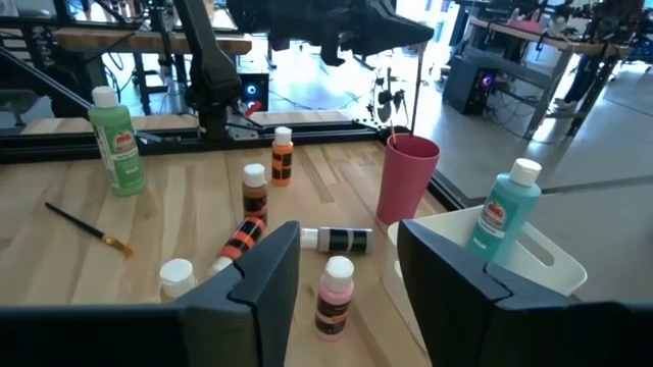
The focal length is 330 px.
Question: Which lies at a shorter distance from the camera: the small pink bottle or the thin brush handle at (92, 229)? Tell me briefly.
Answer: Should be the small pink bottle.

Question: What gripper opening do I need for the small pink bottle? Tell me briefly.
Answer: roughly 30 mm

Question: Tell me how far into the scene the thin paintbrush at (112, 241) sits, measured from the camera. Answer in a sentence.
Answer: That's 429 mm.

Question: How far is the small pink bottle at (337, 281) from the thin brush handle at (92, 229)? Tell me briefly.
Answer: 352 mm or so.

